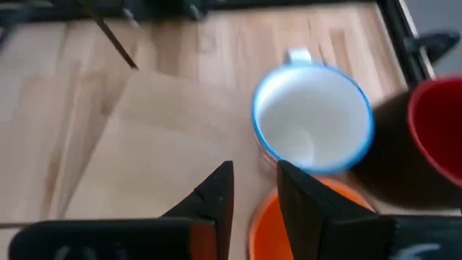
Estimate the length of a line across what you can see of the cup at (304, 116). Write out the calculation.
Real span: about 8.5 cm
Edge pixels: (258, 86), (363, 154)
Span in the image = sqrt((363 - 258)^2 + (154 - 86)^2) = 125 px
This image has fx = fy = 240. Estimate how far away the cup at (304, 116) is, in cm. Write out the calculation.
Distance from the camera = focal length * real span / span in the image = 240 * 8.5 / 125 = 16.3 cm
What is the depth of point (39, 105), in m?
0.35
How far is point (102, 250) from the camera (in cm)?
3.6
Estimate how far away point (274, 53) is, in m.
0.37
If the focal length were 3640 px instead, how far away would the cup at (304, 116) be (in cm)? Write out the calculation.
Distance from the camera = focal length * real span / span in the image = 3640 * 8.5 / 125 = 247.5 cm
